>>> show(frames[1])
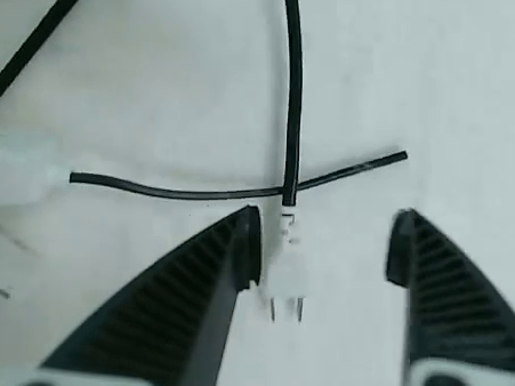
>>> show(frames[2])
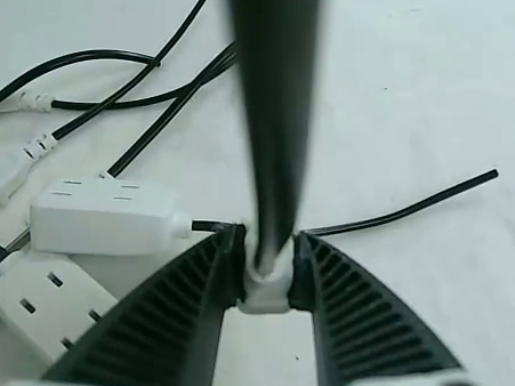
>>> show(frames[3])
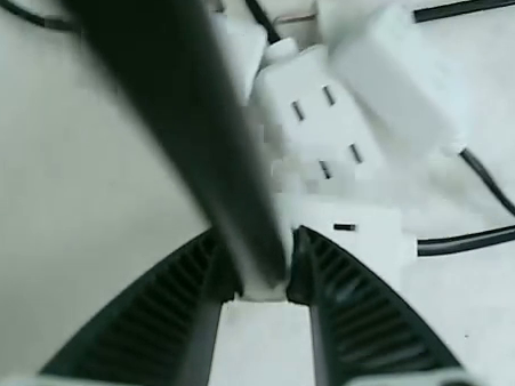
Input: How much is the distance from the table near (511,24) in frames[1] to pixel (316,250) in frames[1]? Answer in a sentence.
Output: The distance from the table near (511,24) in frames[1] to pixel (316,250) in frames[1] is 12.0 cm.
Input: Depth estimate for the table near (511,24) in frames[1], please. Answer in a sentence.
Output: The scene depth at the table near (511,24) in frames[1] is 19.5 cm.
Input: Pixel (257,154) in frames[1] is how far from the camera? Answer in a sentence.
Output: The distance from the camera to pixel (257,154) in frames[1] is 20.8 cm.
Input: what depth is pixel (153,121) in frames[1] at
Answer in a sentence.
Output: Pixel (153,121) in frames[1] has a depth from the camera of 20.6 cm.
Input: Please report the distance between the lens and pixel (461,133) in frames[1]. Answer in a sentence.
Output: Relative to the camera, pixel (461,133) in frames[1] sits at a depth of 20.5 cm.
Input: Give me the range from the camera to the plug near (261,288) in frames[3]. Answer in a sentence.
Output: The distance from the camera to the plug near (261,288) in frames[3] is 12.9 cm.
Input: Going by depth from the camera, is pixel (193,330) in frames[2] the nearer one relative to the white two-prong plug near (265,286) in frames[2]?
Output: yes
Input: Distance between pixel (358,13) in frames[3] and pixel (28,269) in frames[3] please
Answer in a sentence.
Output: The estimated distance from pixel (28,269) in frames[3] to pixel (358,13) in frames[3] is 15.2 cm.
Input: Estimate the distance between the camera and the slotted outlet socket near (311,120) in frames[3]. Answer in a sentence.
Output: The z-distance from the camera to the slotted outlet socket near (311,120) in frames[3] is 17.7 cm.
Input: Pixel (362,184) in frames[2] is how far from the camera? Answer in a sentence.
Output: Pixel (362,184) in frames[2] lies at roughly 23.4 cm from the camera.
